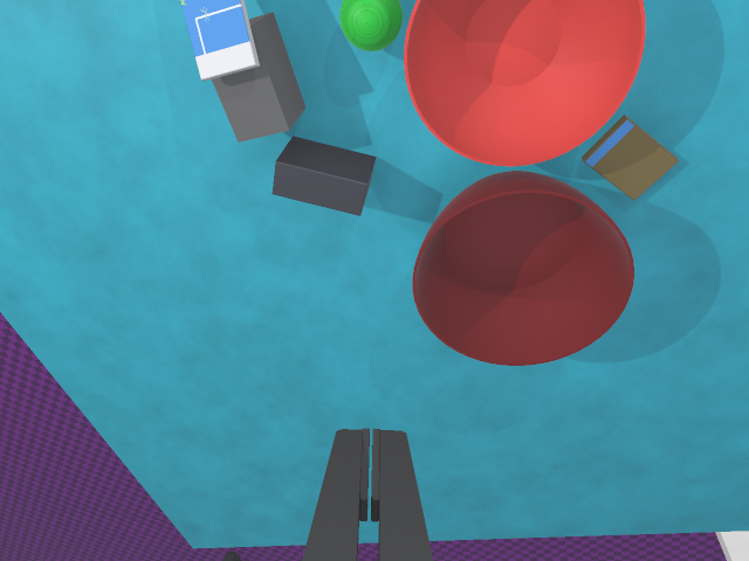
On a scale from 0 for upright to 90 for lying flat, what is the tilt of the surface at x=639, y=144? 90°.
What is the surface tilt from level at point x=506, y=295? 67°.
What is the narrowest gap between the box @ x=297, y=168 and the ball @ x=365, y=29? 8.4 centimetres.
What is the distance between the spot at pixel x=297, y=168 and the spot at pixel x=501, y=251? 19.6 centimetres.
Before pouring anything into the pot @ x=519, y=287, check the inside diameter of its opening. 15.7 centimetres.
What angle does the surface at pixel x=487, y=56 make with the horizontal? 0°.
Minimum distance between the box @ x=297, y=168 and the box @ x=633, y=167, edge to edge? 16.3 centimetres.
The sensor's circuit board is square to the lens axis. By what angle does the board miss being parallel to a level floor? 36°.
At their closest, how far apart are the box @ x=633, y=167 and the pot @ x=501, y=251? 2.1 centimetres.
